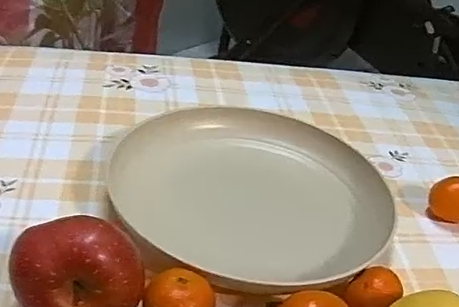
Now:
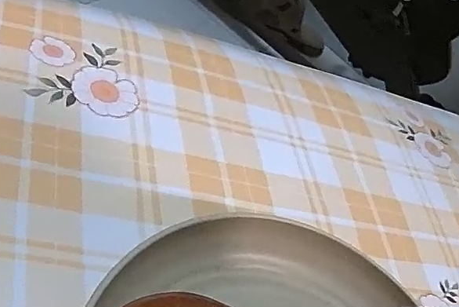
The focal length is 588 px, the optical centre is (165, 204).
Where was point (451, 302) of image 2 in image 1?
[401, 160]
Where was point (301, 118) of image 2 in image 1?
[285, 83]
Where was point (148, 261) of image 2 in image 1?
[160, 123]
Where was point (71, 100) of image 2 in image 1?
[129, 86]
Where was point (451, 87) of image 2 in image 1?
out of view
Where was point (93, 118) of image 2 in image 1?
[142, 92]
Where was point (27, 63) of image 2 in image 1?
[103, 74]
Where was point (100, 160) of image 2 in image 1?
[145, 107]
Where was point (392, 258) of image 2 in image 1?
[348, 139]
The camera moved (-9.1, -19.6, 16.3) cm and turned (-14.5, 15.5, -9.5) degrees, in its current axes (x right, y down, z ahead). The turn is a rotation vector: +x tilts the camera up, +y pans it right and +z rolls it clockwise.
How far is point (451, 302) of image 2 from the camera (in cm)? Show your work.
Same point in image 1: (401, 160)
Lens distortion: too large to triangulate
Depth ~ 32.4 cm
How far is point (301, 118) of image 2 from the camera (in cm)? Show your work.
Same point in image 1: (285, 83)
Lens distortion: small
Corrected for the turn = (285, 83) rotated by (14.5, -15.5, 9.5) degrees = (160, -69)
Disparity in y = -69 - 118 = -187 px
Pixels from centre = -69 - 204 = -273 px
Depth = (focal length * move down - pixels from centre * move ahead) / disparity = (588 * (-19.6) - (-273) * 16.3) / (-187) = (-11524.8 - (-4449.9)) / (-187) = -7074.9 / (-187) = 37.8 cm
